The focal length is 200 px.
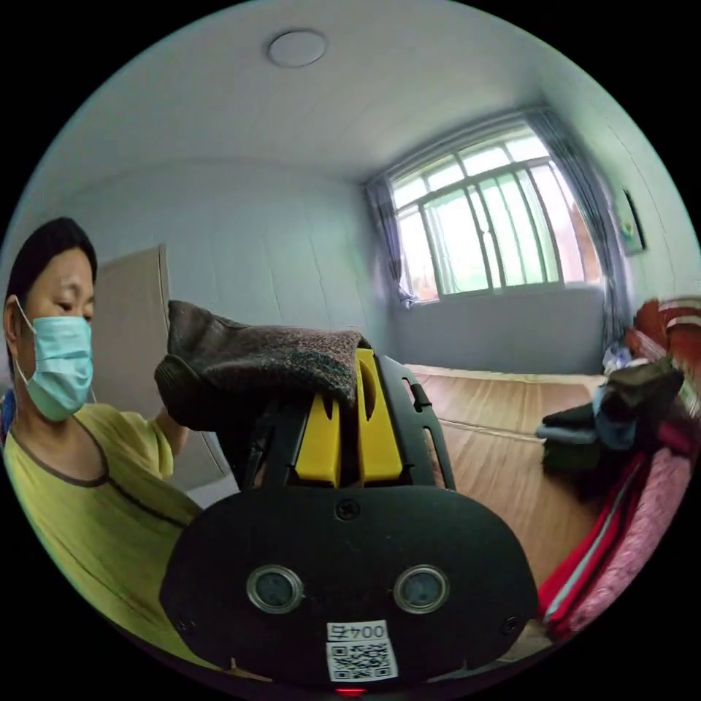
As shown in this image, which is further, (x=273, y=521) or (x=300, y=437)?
(x=300, y=437)

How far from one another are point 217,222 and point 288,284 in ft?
2.921

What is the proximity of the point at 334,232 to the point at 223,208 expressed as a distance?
1202mm

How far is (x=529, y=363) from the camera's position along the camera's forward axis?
1576mm

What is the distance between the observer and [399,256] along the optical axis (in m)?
2.350

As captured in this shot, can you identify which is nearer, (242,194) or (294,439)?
(294,439)

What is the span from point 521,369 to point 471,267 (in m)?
1.200

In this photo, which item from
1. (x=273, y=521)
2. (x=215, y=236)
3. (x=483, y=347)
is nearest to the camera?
(x=273, y=521)

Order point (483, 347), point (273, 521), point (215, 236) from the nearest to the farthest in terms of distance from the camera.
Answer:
1. point (273, 521)
2. point (215, 236)
3. point (483, 347)

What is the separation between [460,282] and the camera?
2009 millimetres

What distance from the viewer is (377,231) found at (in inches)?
95.77

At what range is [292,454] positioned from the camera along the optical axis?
0.063 metres

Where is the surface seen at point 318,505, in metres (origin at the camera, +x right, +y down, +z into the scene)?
(-0.009, 0.040, 0.045)

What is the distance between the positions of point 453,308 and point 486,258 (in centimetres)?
66.2

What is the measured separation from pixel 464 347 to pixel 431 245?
4.103 ft

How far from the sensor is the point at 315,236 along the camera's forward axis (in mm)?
1929

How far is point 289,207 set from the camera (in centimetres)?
171.3

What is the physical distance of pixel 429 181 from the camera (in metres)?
1.820

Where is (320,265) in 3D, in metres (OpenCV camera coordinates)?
(-0.323, -0.926, 1.982)

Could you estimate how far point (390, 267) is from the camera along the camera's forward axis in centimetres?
249.0

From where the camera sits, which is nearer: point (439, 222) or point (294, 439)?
point (294, 439)

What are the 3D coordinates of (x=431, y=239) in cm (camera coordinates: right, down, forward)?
(94.9, -135.7, 207.9)

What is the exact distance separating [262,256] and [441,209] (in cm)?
203.6
